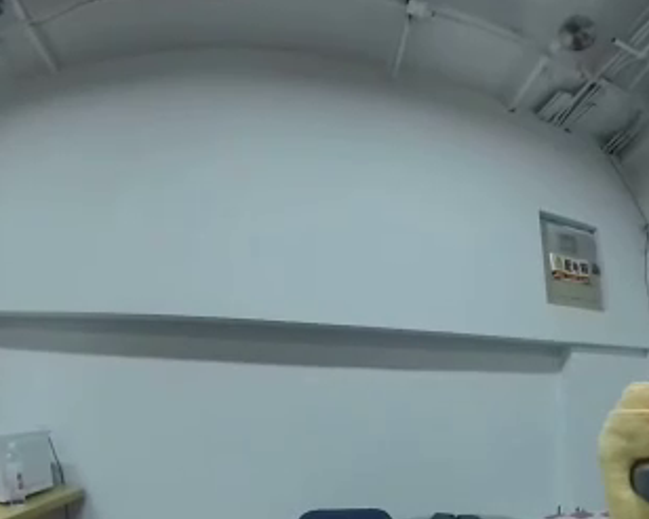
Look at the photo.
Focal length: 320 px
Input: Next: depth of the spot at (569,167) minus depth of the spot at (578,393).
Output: The spot at (569,167) is 487 mm farther back.
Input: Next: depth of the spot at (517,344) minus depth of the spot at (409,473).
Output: The spot at (517,344) is 214 mm farther back.
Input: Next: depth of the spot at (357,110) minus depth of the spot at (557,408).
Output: The spot at (357,110) is 504 mm farther back.
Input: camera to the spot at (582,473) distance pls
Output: I'd say 958 mm.
